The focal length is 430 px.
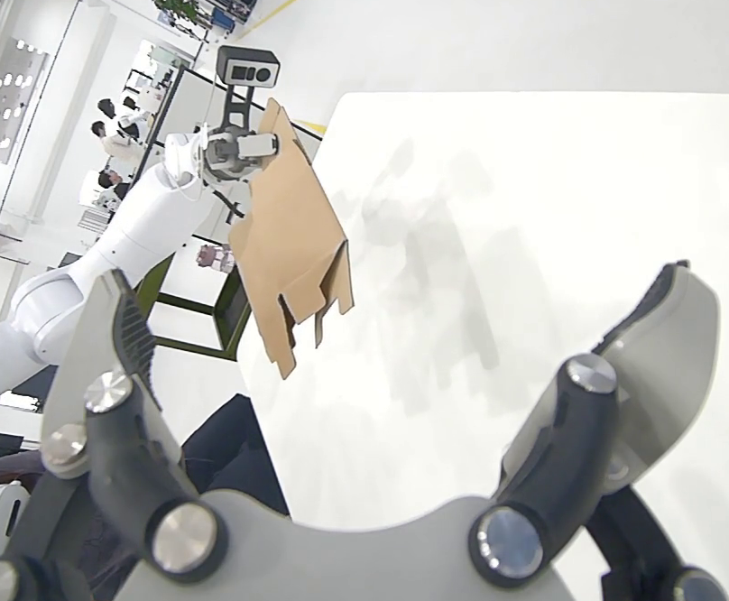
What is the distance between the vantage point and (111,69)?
553.8 centimetres

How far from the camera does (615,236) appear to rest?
314mm

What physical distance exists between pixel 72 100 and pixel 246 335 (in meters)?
6.691

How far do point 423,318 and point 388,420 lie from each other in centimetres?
11.9

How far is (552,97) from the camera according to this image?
1.260 ft

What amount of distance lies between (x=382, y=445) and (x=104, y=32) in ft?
24.301

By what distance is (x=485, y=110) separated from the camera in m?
0.461

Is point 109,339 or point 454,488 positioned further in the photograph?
point 454,488

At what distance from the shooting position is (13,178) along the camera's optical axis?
5.645m

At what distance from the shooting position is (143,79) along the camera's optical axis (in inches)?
213.64

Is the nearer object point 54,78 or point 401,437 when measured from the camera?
point 401,437

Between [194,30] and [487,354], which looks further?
[194,30]

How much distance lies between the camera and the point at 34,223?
18.721 ft

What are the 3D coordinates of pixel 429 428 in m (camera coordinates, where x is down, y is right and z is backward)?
(0.123, 0.061, -0.439)

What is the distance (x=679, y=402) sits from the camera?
76 millimetres

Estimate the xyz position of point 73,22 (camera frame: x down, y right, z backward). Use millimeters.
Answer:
(-3900, -4158, -5347)

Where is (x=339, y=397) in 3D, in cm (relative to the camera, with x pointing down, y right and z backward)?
(12.4, -3.6, -58.5)

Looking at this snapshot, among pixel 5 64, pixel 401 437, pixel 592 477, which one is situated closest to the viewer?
pixel 592 477

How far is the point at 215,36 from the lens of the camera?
5.464 meters

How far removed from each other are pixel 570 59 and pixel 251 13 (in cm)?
570.0

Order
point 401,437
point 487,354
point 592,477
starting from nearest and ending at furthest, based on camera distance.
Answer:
point 592,477 → point 487,354 → point 401,437

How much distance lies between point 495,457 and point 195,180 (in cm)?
43.7

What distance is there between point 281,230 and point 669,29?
3.782 feet
